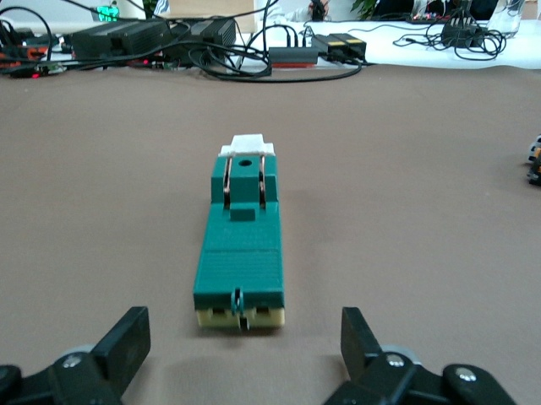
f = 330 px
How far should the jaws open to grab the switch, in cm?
~4.3 cm.
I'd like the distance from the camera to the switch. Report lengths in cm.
~17.4 cm.
